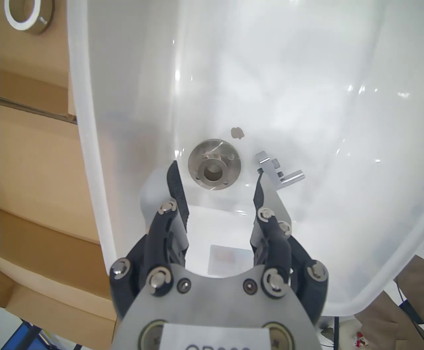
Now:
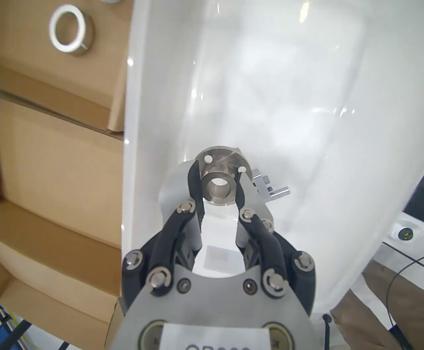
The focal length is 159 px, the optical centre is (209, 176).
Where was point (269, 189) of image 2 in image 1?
[280, 174]
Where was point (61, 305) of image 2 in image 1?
[68, 307]
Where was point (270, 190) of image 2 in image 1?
[280, 175]
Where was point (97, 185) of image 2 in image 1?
[81, 182]
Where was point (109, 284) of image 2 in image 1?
[107, 289]
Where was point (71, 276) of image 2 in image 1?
[66, 284]
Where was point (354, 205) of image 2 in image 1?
[378, 186]
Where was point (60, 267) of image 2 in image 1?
[53, 275]
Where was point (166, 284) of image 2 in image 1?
on the gripper
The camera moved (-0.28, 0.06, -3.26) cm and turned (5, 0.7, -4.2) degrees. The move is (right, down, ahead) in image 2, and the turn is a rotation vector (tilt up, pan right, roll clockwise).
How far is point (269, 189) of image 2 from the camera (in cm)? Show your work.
Same point in image 1: (280, 174)
Lens distortion: small
With the camera's turn undone = (280, 174) rotated by (-5, -0.7, 4.2) degrees = (277, 193)
Disparity in x = 277 − 269 = 8 px, too small to triangulate
Estimated depth ≈ 20.4 cm
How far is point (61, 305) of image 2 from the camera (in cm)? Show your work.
Same point in image 1: (68, 307)
Lens distortion: too large to triangulate
Estimated depth ≈ 30.2 cm
